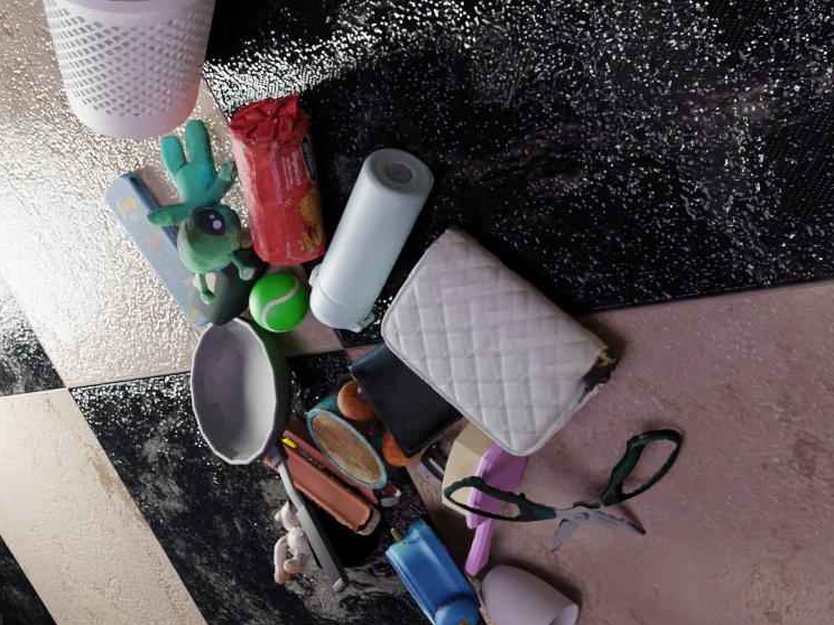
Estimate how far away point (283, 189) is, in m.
0.977
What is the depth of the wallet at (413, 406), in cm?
103.2
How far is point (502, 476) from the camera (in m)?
1.029
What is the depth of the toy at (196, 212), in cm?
109.6
